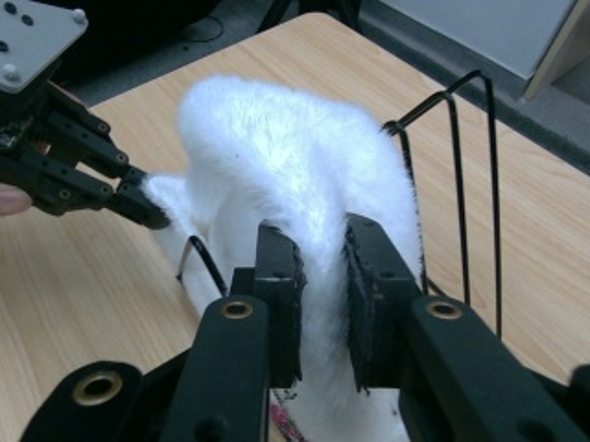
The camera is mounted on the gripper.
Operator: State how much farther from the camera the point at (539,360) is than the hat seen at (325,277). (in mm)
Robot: 195 mm
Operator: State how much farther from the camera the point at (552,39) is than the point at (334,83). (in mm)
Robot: 725 mm
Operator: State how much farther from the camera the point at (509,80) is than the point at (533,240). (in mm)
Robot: 998 mm
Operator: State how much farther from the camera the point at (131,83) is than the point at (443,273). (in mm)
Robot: 1121 mm
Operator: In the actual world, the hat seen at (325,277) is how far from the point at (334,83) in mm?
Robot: 409 mm
